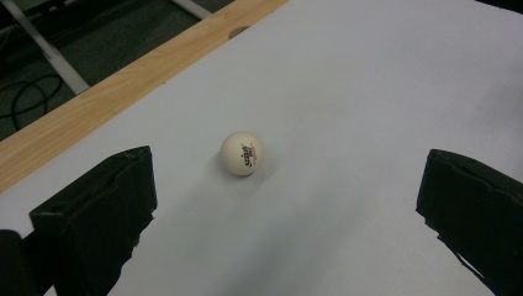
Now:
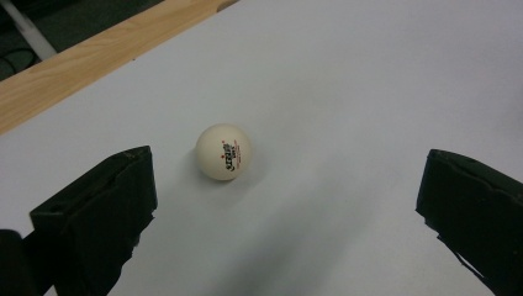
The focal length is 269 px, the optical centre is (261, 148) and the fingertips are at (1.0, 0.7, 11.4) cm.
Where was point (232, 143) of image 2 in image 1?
[249, 145]
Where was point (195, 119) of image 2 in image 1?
[217, 128]
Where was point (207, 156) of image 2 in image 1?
[230, 156]
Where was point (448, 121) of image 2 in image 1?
[437, 124]
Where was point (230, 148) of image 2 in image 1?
[247, 149]
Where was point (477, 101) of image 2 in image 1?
[463, 105]
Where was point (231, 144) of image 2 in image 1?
[248, 146]
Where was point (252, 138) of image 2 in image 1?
[264, 141]
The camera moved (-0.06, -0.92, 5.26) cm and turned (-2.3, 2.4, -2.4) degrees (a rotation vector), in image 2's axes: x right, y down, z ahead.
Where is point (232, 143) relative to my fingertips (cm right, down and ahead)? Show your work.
Match in image 1: (249, 145)
Lens distortion: small
Corrected for the turn = (249, 145) rotated by (2.3, -2.4, 2.4) degrees = (238, 133)
Shift in y = 133 - 143 = -10 px
Pixels from centre = 133 - 148 = -15 px
Depth = (focal length * move down - pixels from centre * move ahead) / shift = (269 * (-0.92) - (-15) * 5.26) / (-10) = (-247.48 - (-78.9)) / (-10) = -168.58 / (-10) = 16.9 cm
Right of the camera = (x - centre x) * depth / focal length = (232 - 261) * 16.9 / 269 = -1.8 cm
Down from the camera = (y - centre y) * depth / focal length = (143 - 148) * 16.9 / 269 = -0.3 cm
From the fingertips = (right, down, depth) - fingertips = (-1.8, -0.3, 16.9) - (1.0, 0.7, 11.4) = (-2.8, -1.0, 5.5) cm
Between the fingers? no
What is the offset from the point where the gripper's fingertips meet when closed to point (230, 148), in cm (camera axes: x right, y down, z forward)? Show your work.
Match in image 1: (247, 149)
Lens distortion: small, but the point shifts too little to triangulate reliably
Estimated depth ≈ 17.6 cm
Right of the camera = (x - centre x) * depth / focal length = (230 - 261) * 17.6 / 269 = -2.0 cm
Down from the camera = (y - centre y) * depth / focal length = (148 - 148) * 17.6 / 269 = 0.0 cm
From the fingertips = (right, down, depth) - fingertips = (-2.0, 0.0, 17.6) - (1.0, 0.7, 11.4) = (-3.0, -0.7, 6.2) cm
Between the fingers? no
